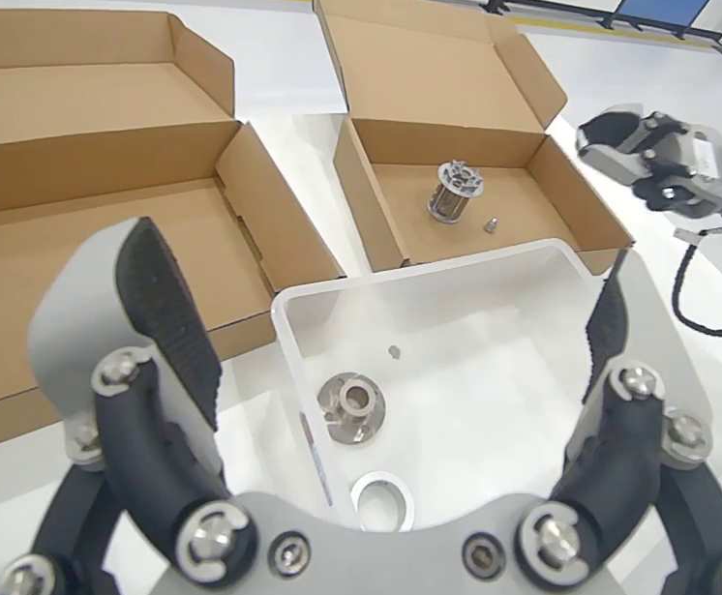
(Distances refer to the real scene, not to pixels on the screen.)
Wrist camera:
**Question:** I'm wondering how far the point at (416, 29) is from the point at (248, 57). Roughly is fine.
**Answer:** 1.2 meters

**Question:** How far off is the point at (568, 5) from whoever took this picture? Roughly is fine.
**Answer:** 2.7 meters

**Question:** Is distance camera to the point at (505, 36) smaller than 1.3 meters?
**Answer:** yes

